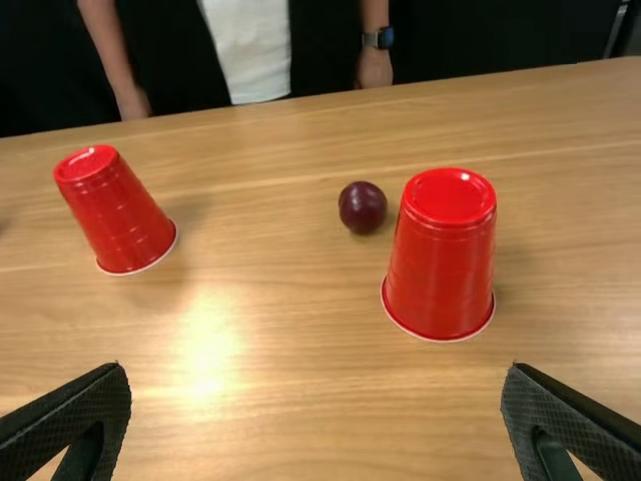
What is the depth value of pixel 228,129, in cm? Around 62.0 cm.
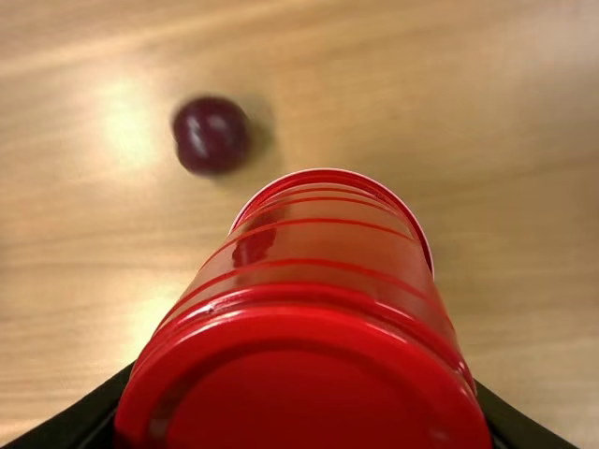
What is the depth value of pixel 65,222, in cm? Around 27.4 cm.
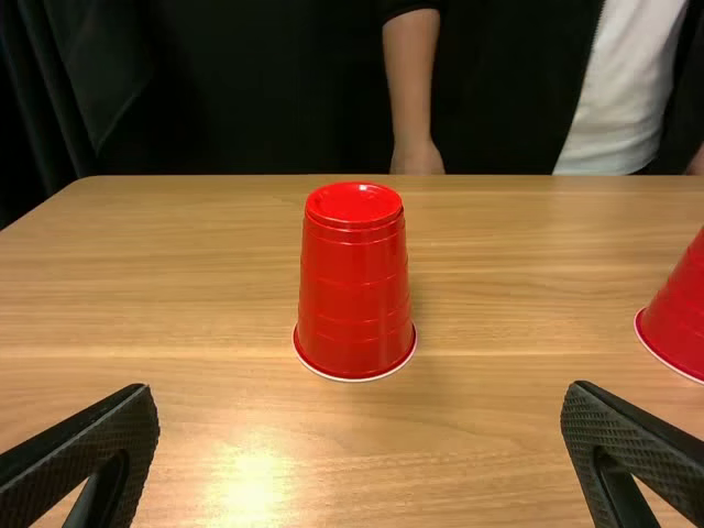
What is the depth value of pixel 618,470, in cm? Around 6.6 cm.
